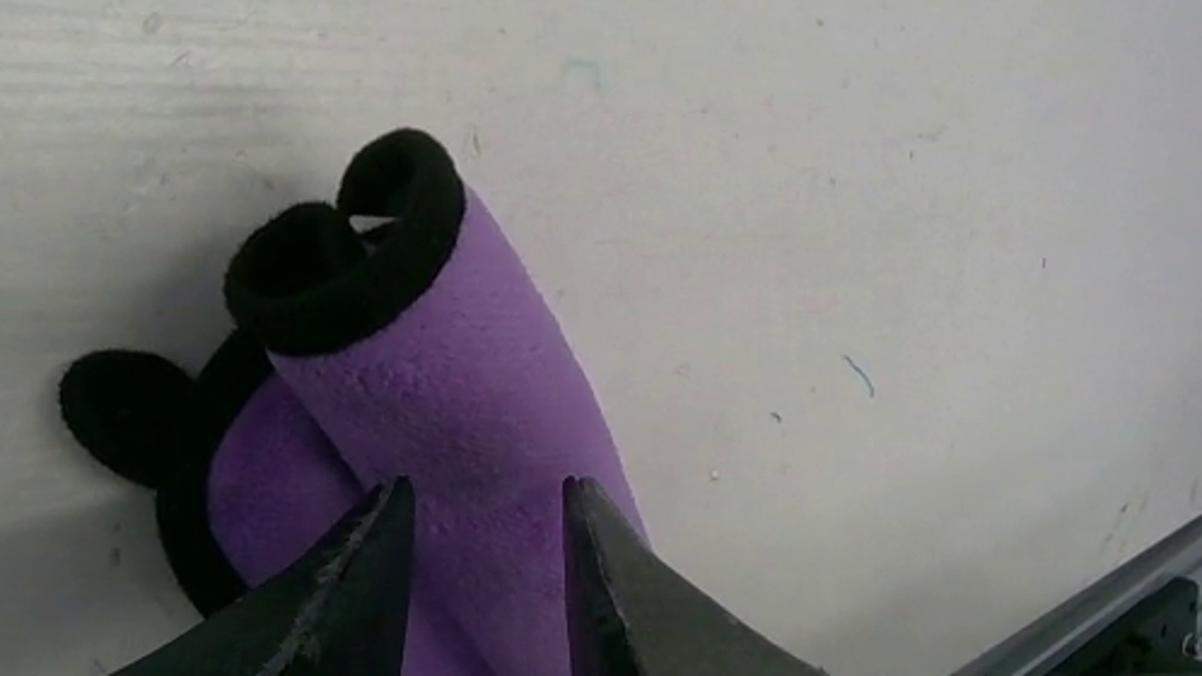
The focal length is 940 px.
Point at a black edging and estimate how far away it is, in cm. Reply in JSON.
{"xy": [310, 266], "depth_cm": 15.6}
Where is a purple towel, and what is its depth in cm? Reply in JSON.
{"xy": [421, 348], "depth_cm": 15.1}
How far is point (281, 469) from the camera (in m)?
0.172
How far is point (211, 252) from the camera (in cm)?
18.0
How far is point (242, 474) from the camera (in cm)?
17.1
